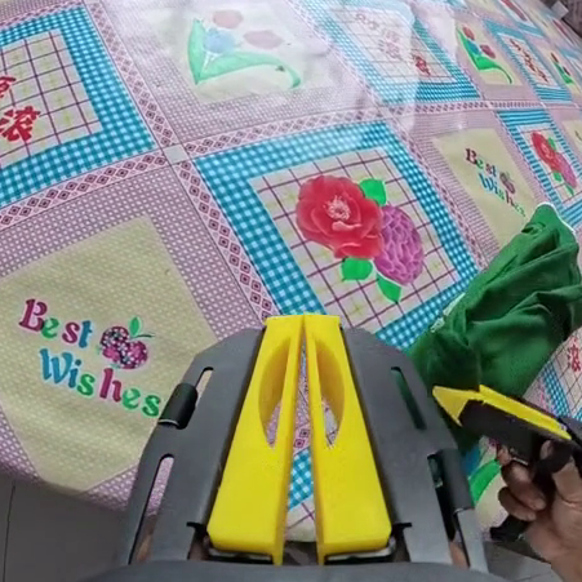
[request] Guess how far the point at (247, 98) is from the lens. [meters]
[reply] About 0.36 m.
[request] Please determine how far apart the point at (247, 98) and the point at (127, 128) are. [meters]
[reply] About 0.13 m.
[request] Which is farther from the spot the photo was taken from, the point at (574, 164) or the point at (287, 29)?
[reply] The point at (574, 164).
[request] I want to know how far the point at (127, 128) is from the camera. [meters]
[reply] About 0.31 m.
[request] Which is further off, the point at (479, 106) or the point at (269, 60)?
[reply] The point at (479, 106).
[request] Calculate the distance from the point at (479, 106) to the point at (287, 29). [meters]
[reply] About 0.35 m.
